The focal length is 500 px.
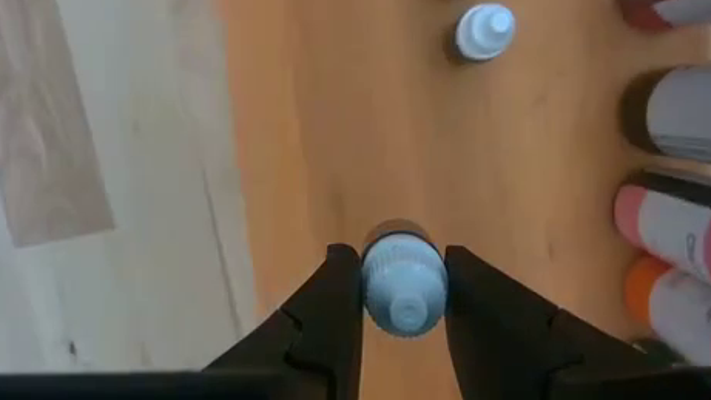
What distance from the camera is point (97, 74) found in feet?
0.656

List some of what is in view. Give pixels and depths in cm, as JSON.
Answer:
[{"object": "tiny food coloring bottle", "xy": [401, 280], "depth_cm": 9.1}]

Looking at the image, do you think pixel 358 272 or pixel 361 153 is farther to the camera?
pixel 361 153

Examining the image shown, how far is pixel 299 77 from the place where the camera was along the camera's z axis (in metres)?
0.199

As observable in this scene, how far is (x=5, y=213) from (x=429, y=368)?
0.633 feet

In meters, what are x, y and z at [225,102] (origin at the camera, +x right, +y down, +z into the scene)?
(-0.053, -0.039, 0.201)

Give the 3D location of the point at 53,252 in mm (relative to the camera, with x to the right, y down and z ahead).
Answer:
(-129, 22, 214)

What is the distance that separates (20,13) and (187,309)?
139 mm

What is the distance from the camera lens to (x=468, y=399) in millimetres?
90

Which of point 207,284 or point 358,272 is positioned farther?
point 207,284

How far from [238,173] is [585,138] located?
0.142m

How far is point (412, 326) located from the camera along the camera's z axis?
0.295 feet

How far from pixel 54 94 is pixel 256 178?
89mm

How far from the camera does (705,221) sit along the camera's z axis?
15.6cm

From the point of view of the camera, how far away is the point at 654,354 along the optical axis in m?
0.210

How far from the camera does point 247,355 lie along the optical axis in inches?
2.48

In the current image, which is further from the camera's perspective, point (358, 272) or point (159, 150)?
point (159, 150)

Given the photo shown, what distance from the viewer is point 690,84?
0.529 feet
